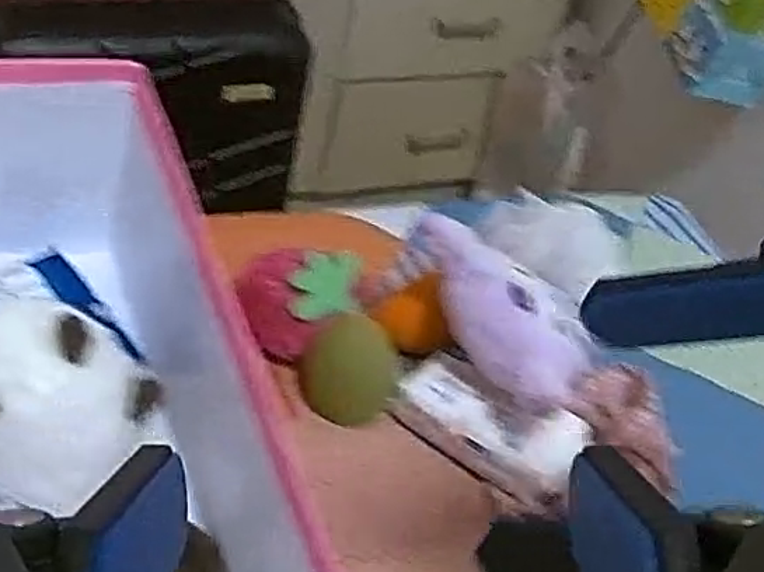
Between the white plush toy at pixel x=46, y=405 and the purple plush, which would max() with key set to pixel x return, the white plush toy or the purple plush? the purple plush
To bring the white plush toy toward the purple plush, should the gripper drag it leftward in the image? no
